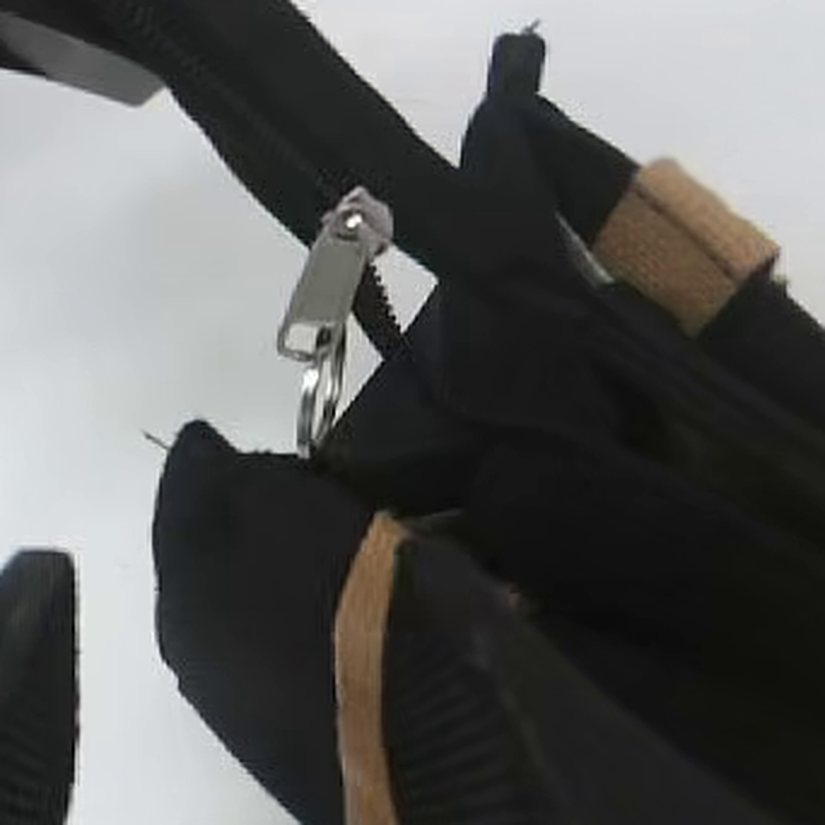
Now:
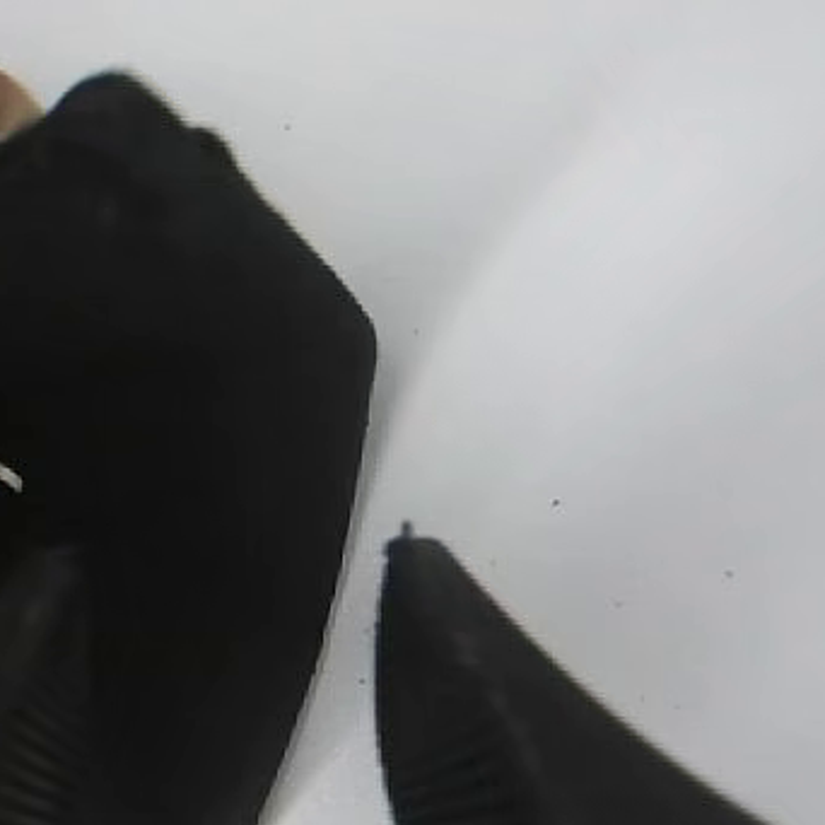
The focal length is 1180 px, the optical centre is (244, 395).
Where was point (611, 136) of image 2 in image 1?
out of view
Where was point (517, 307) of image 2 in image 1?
out of view
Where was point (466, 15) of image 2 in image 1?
out of view
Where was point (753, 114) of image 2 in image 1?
out of view
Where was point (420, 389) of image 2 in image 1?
out of view
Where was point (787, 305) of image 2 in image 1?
out of view
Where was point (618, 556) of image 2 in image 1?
out of view
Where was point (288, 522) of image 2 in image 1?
out of view
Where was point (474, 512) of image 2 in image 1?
out of view
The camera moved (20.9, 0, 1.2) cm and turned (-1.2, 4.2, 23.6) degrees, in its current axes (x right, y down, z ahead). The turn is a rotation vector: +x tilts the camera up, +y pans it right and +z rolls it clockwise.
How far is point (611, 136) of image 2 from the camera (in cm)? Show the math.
Match in image 1: out of view, so can't triangulate
Estimated depth ~ 32.4 cm
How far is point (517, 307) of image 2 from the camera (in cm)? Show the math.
Match in image 1: out of view, so can't triangulate
Estimated depth ~ 31.9 cm
